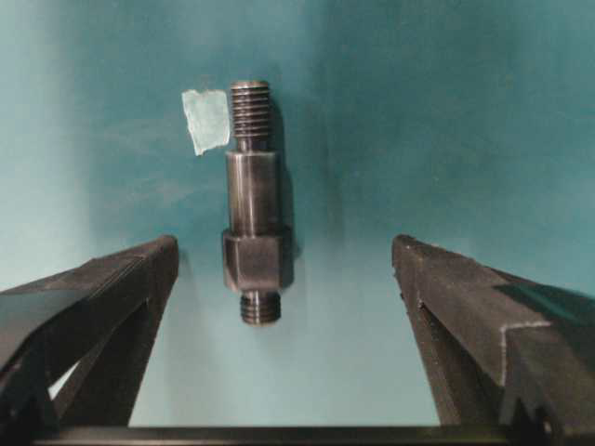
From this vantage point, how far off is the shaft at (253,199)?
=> 14.9 centimetres.
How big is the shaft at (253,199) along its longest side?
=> 6.2 centimetres.
